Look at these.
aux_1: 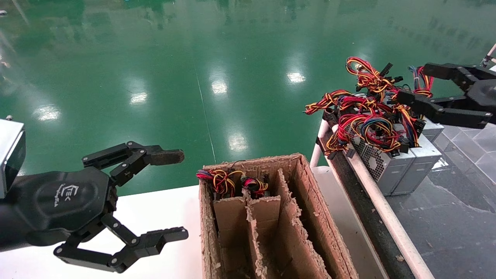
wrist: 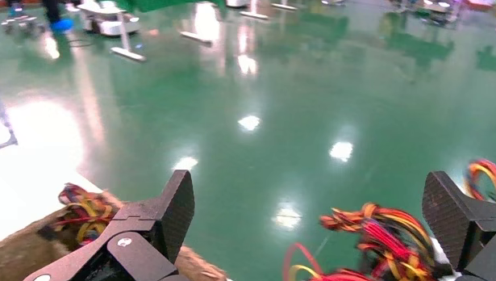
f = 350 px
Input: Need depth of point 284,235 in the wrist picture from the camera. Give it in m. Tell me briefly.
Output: Estimated at 1.63 m.
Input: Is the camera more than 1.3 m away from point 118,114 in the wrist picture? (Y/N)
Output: Y.
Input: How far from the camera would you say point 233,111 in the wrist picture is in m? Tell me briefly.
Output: It's roughly 2.62 m from the lens.
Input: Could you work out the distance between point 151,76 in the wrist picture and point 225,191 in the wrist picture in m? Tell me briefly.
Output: Roughly 1.65 m.
